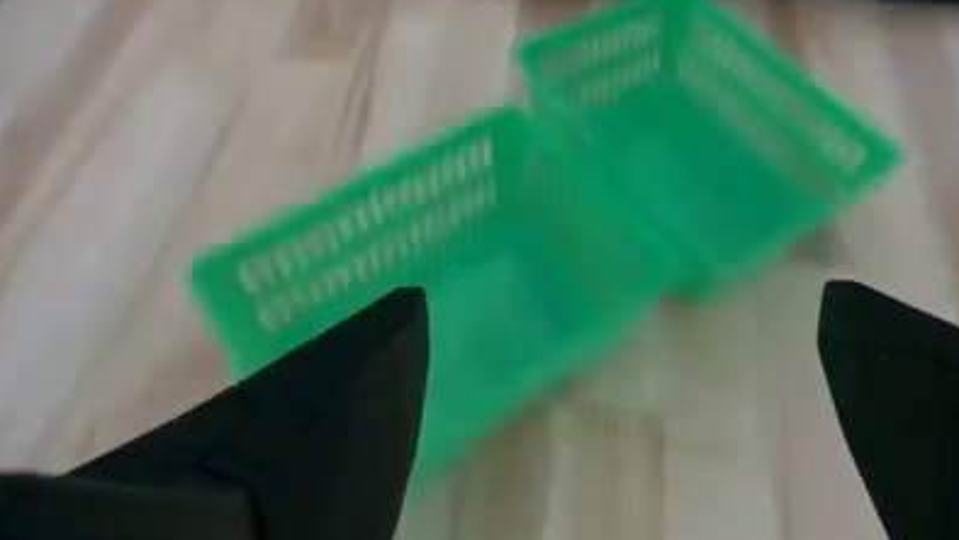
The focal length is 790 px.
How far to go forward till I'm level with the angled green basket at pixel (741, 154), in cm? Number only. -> 31.5
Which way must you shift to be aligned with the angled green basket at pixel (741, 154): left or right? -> right
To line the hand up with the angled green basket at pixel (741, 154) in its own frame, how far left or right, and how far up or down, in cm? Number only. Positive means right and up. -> (9.3, -7.7)
